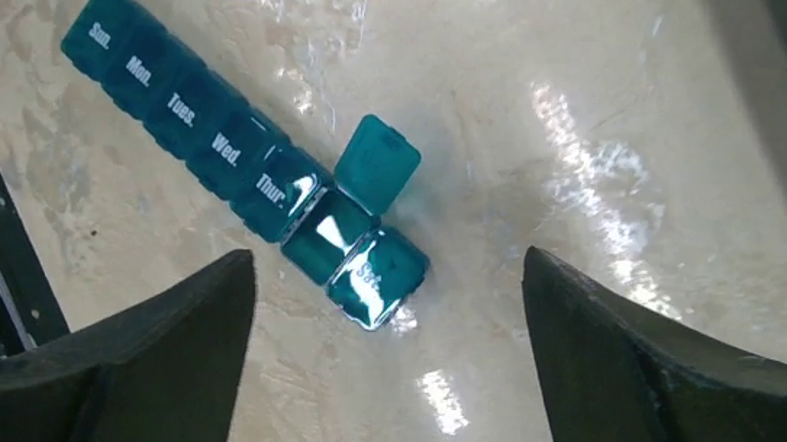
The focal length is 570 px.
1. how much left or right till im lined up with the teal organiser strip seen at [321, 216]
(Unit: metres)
0.03 metres to the left
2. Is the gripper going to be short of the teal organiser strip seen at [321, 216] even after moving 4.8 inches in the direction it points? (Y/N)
N
